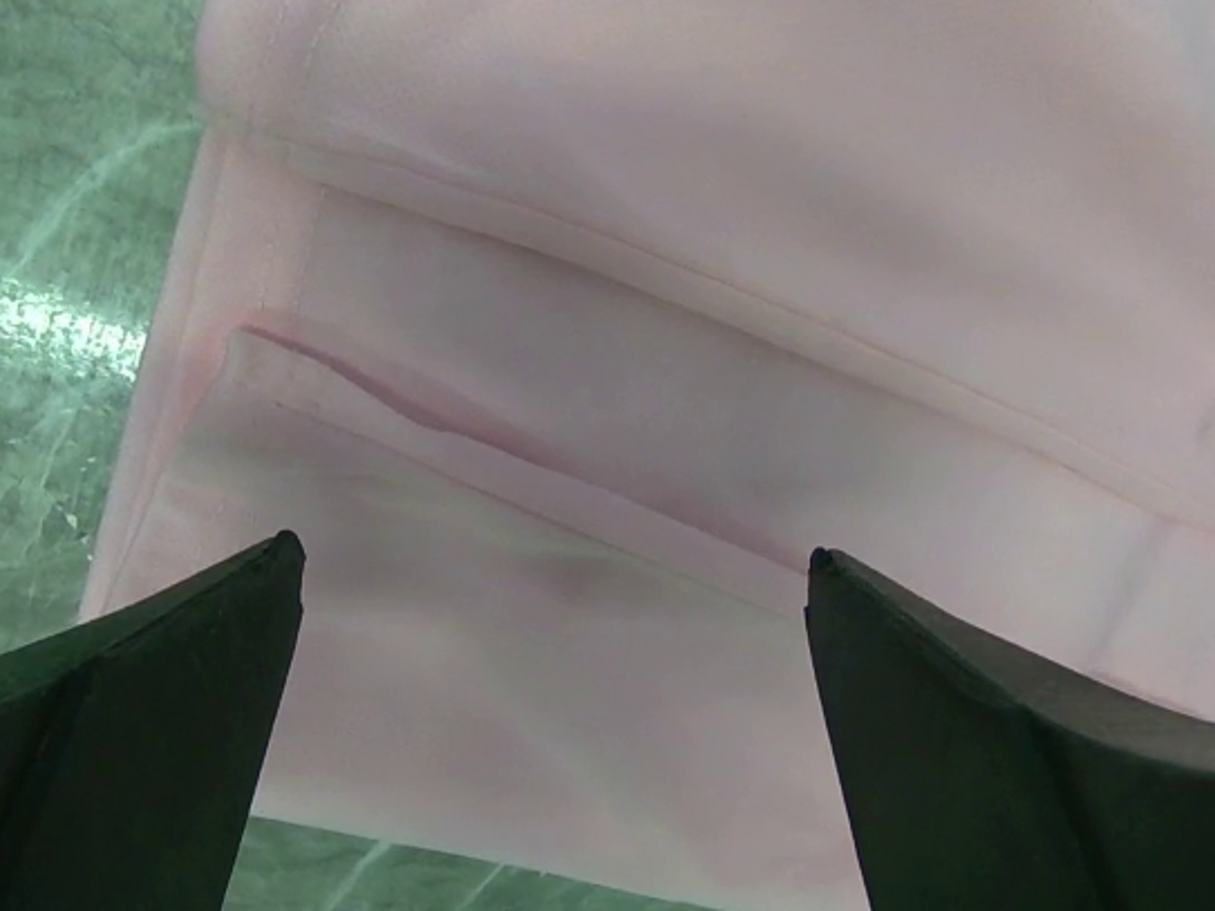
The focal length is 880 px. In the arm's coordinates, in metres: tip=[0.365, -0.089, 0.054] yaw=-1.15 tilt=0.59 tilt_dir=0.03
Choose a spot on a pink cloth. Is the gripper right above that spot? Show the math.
Pink cloth: at (632, 263)
Where the gripper would land: (514, 480)
Offset right in the image ≈ 0.025 m
Offset up in the image ≈ 0.046 m
Image right, in the arm's axes = (cos(yaw), sin(yaw)) = (cos(-1.15), sin(-1.15)) = (0.408, -0.913)
Image up, in the arm's axes = (-sin(yaw), cos(yaw)) = (0.913, 0.408)
Move = offset right × image right + offset up × image up = 0.025 × (0.408, -0.913) + 0.046 × (0.913, 0.408) = (0.052, -0.004) m
Target = tip + move = (0.365, -0.089) + (0.052, -0.004) = (0.417, -0.093) m
Length of the move = √(0.052² + (-0.004)²) = 0.052 m
Lined up (within 0.02 m)? 0.052 ≥ 0.02, so no
